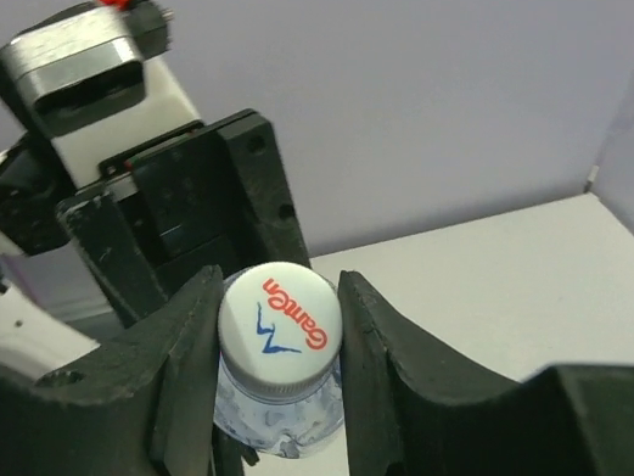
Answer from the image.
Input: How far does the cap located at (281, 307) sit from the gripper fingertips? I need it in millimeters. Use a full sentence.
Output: From the end effector fingertips to the cap located at (281, 307) it is 23mm.
